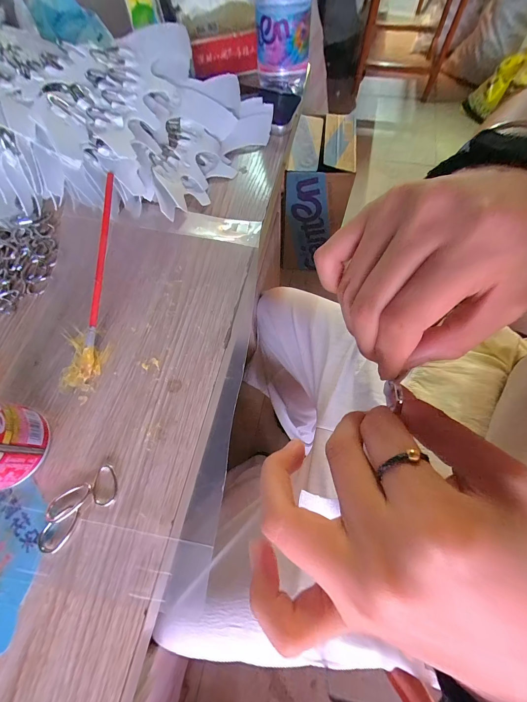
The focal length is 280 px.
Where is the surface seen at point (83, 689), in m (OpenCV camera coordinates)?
(-0.109, 0.206, 0.168)

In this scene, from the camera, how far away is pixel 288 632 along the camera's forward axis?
0.092 m

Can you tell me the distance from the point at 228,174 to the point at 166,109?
9.7cm

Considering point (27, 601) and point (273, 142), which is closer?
point (27, 601)

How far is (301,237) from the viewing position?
0.976m

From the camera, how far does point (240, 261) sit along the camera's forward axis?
29.7 centimetres

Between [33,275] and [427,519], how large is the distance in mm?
388

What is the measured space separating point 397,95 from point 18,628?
1703 mm

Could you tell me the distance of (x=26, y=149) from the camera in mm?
281

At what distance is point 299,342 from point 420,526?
1.488 feet

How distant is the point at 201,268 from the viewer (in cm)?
29.2

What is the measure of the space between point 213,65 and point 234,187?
0.735ft

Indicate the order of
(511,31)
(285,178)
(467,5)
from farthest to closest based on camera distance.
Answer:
(467,5) → (511,31) → (285,178)

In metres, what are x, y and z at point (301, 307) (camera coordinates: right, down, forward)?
(0.077, -0.086, 0.555)

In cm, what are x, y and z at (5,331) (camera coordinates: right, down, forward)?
(-25.4, -1.9, 27.3)

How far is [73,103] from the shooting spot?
0.283 m

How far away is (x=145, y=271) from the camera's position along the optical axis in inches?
11.56

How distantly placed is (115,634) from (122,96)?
477 mm

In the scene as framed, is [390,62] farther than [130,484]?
Yes

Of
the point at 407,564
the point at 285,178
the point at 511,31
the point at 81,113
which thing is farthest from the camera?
the point at 511,31

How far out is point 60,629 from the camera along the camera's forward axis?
17.9 cm

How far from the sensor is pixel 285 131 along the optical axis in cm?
37.5

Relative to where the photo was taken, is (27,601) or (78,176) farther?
(78,176)
